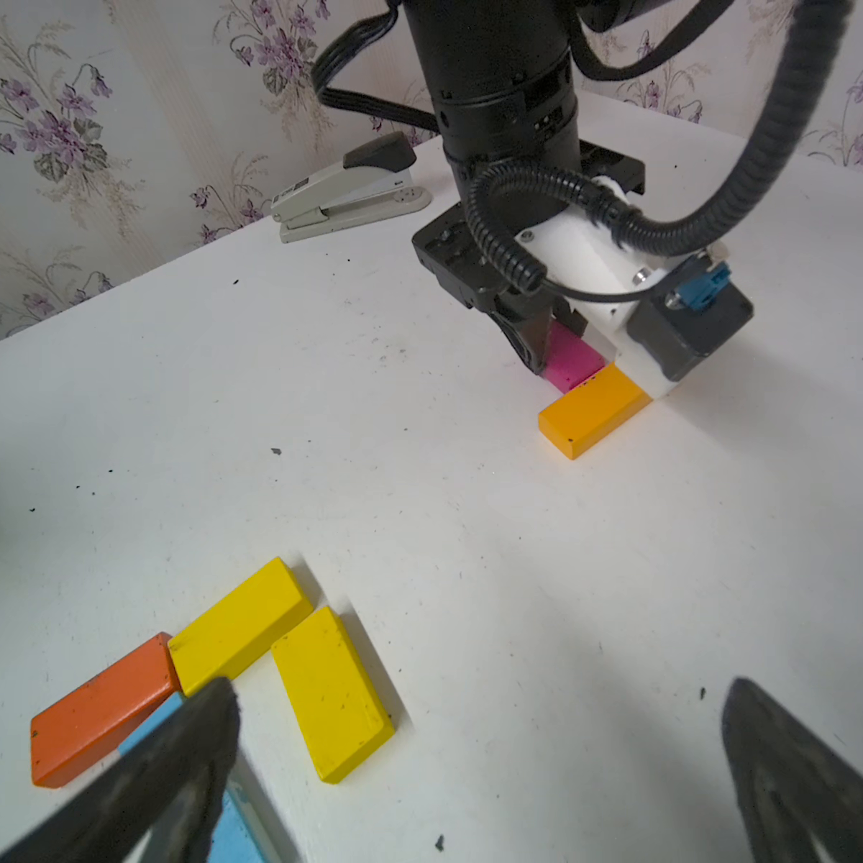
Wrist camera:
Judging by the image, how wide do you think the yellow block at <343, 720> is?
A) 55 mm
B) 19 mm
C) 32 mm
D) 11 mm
C
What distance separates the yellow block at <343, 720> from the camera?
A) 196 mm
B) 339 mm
A
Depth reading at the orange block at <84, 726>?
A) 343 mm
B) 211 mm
B
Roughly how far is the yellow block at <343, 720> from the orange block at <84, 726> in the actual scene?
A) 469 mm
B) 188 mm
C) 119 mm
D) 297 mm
C
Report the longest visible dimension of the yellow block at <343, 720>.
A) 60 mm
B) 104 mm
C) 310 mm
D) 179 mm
A
